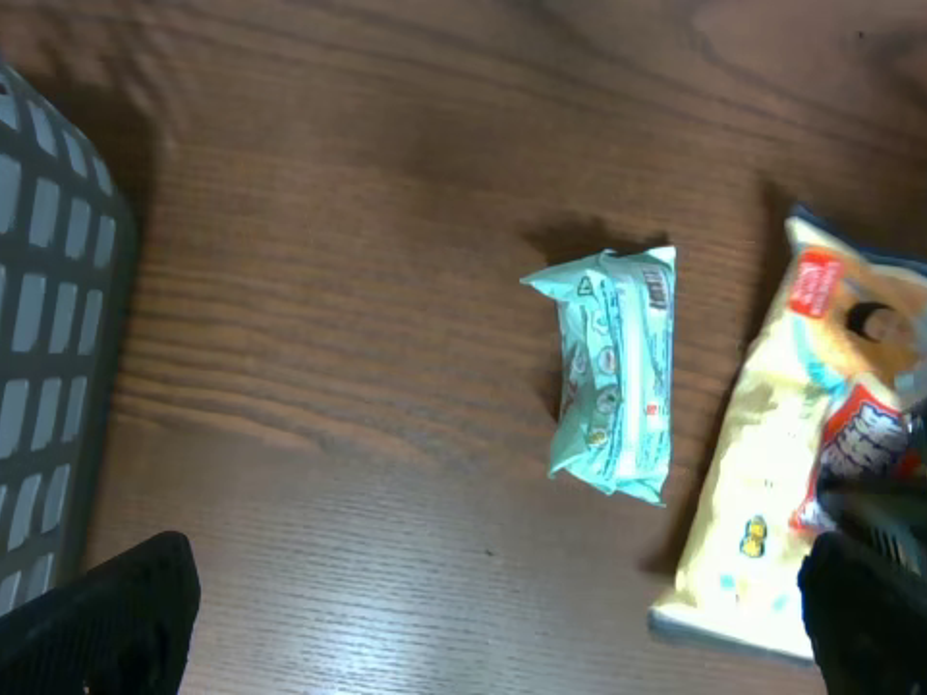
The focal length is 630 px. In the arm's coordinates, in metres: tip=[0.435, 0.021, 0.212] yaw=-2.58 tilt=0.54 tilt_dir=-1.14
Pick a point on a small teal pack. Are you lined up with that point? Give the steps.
Small teal pack: pixel (611, 290)
Going straight down, the gripper lands at: (456, 451)
Offset right in the image ≈ 0.066 m
Offset up in the image ≈ 0.075 m
Image right, in the arm's axes = (cos(yaw), sin(yaw)) = (cos(-2.58), sin(-2.58)) = (-0.846, -0.533)
Image up, in the arm's axes = (-sin(yaw), cos(yaw)) = (0.533, -0.846)
Move = offset right × image right + offset up × image up = 0.066 × (-0.846, -0.533) + 0.075 × (0.533, -0.846) = (-0.016, -0.099) m
Target = tip + move = (0.435, 0.021) + (-0.016, -0.099) = (0.419, -0.078) m
Length of the move = √((-0.016)² + (-0.099)²) = 0.100 m
Lined up (within 0.02 m)? 0.100 ≥ 0.02, so no
